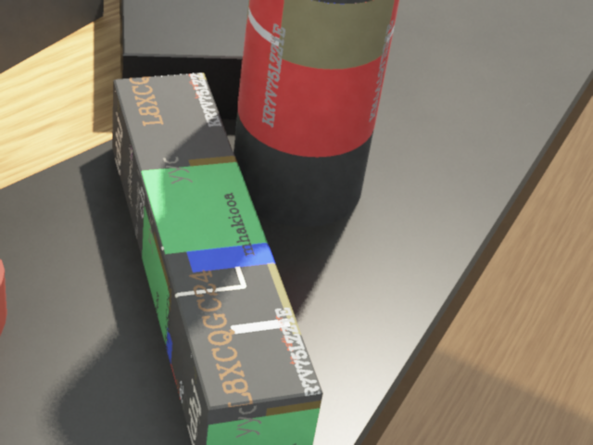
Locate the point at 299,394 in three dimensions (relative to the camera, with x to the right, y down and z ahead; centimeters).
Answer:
(0.1, 5.9, 43.2)

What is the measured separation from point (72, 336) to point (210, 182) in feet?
0.269

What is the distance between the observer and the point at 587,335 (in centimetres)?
173.4

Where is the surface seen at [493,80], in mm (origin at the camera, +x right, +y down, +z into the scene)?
(102, -74, 653)

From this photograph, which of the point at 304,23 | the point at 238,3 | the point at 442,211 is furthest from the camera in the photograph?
the point at 238,3

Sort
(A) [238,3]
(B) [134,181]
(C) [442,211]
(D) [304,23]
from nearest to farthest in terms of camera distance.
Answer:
(D) [304,23] < (B) [134,181] < (C) [442,211] < (A) [238,3]

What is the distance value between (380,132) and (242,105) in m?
0.099

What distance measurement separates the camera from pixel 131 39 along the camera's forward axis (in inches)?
22.81

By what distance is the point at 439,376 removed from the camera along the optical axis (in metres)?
1.647

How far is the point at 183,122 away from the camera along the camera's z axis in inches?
21.05

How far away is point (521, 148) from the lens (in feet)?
2.010

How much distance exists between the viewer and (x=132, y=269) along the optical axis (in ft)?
1.714

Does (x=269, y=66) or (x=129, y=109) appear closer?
(x=269, y=66)

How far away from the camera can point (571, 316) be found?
175.7cm

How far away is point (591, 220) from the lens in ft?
6.286

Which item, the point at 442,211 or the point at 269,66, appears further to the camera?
the point at 442,211

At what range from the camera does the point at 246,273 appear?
47.2 cm

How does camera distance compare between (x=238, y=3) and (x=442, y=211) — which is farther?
(x=238, y=3)

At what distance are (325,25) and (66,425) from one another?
0.178 meters

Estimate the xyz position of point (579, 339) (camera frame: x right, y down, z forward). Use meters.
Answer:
(0.387, 0.160, 1.726)

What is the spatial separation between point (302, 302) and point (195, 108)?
97 mm

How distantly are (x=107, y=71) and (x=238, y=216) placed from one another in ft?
0.527

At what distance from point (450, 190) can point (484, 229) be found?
0.028 m
